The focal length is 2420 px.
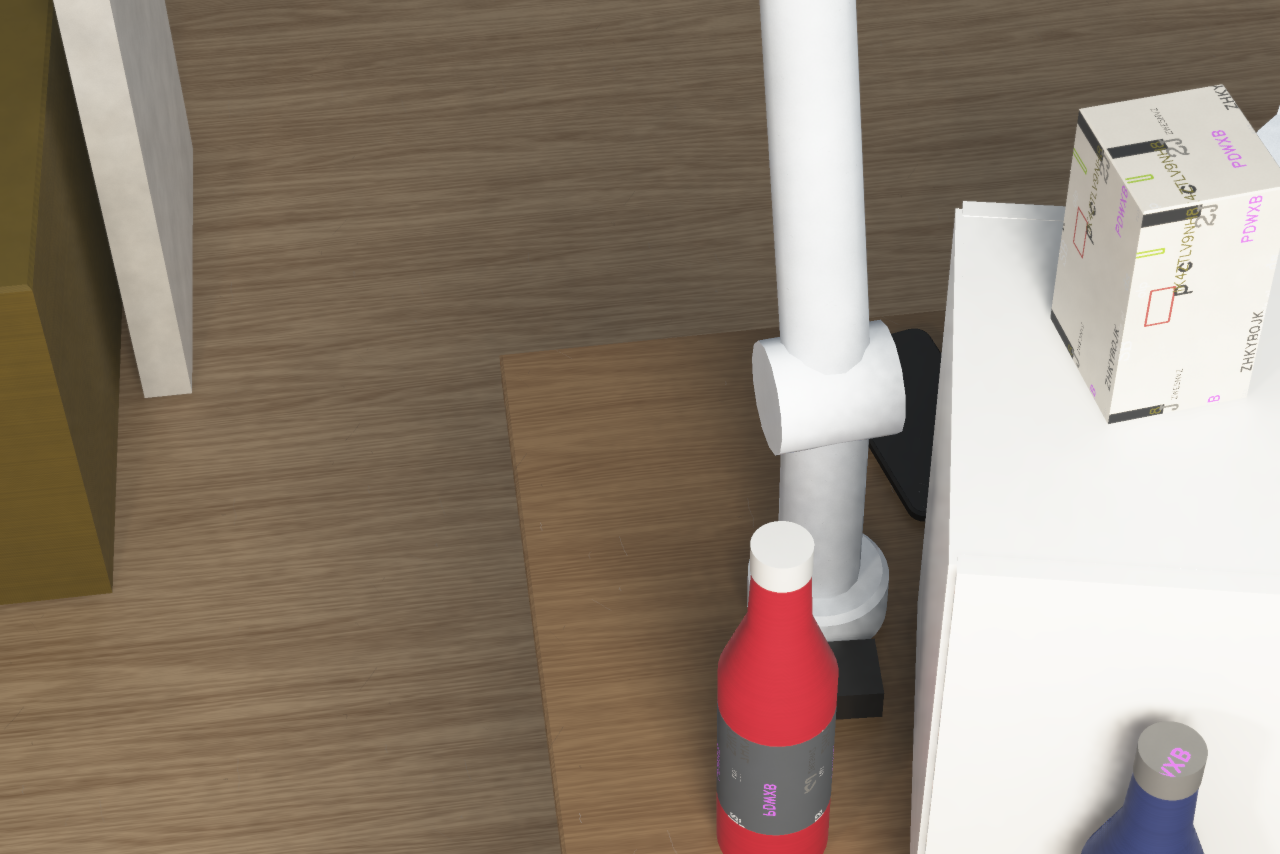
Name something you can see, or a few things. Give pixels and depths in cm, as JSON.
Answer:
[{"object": "bottle", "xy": [776, 707], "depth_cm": 117.8}]

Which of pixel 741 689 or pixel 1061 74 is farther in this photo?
pixel 1061 74

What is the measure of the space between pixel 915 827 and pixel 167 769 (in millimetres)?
1092

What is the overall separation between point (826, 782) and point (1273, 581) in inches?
11.89

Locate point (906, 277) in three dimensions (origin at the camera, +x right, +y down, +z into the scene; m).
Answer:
(0.287, -0.161, 2.606)

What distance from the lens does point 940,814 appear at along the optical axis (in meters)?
1.152

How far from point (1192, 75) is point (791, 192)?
5.777ft

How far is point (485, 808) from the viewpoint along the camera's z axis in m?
2.126

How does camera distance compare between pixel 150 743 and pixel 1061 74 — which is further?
pixel 1061 74

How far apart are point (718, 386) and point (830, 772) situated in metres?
0.363

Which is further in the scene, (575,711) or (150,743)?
(150,743)

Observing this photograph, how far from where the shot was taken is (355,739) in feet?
7.158

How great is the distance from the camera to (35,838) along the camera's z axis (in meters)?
2.112

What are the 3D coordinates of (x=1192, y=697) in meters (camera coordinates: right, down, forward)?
(0.245, 0.120, 1.071)

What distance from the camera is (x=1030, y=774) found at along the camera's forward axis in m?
1.123

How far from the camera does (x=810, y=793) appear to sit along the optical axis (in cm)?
123.3

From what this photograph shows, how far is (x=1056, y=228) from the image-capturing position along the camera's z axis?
1186 mm

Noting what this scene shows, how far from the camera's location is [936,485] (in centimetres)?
122.9
